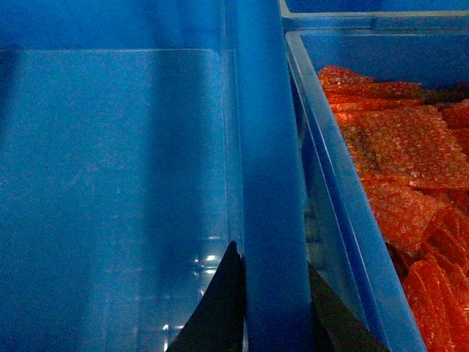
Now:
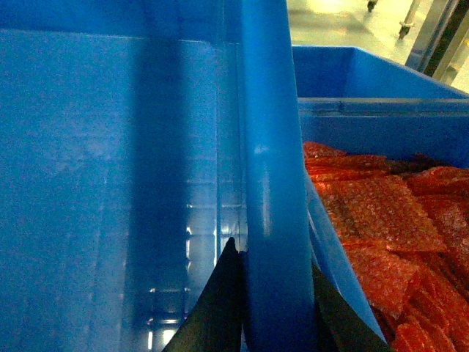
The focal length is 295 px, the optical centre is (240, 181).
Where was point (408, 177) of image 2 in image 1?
[444, 108]
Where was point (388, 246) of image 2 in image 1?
[411, 182]
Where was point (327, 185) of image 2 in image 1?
[348, 116]
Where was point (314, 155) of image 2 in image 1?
[337, 82]
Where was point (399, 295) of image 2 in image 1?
[418, 232]
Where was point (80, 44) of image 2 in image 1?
out of view
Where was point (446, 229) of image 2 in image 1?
out of view
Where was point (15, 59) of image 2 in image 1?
out of view
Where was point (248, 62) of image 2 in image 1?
moved
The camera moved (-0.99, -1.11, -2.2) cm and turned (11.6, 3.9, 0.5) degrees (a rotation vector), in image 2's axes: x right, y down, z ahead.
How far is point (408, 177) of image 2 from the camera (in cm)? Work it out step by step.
Same point in image 1: (444, 108)
Lens distortion: small
Corrected for the turn = (444, 108) rotated by (-11.6, -3.9, -0.5) degrees = (410, 169)
Shift in y = 169 - 177 = -8 px, too small to triangulate
Depth by eye: about 40.6 cm
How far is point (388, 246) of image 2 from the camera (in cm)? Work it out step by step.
Same point in image 1: (411, 182)
Lens distortion: small
Corrected for the turn = (411, 182) rotated by (-11.6, -3.9, -0.5) degrees = (389, 240)
Shift in y = 240 - 246 = -6 px, too small to triangulate
Depth by eye: about 32.0 cm
